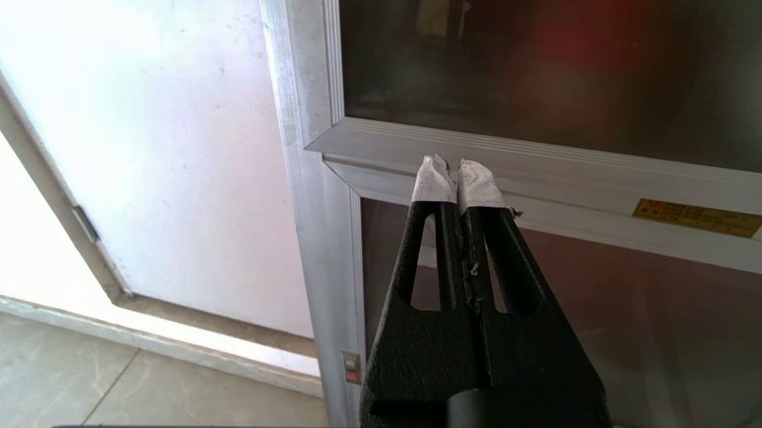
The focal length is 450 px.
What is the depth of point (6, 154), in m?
0.798
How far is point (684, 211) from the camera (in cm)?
31.8
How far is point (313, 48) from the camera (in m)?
0.308
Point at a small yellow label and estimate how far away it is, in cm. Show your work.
Pixel: (698, 217)
Endpoints: (634, 209), (760, 227)
Size in pixels = √((760 − 634)² + (227 − 209)²) = 127 px
Actual size ≈ 8.6 cm
Distance = focal length × actual size / size in pixels = 450 × 8.6 / 127 = 30.5 cm
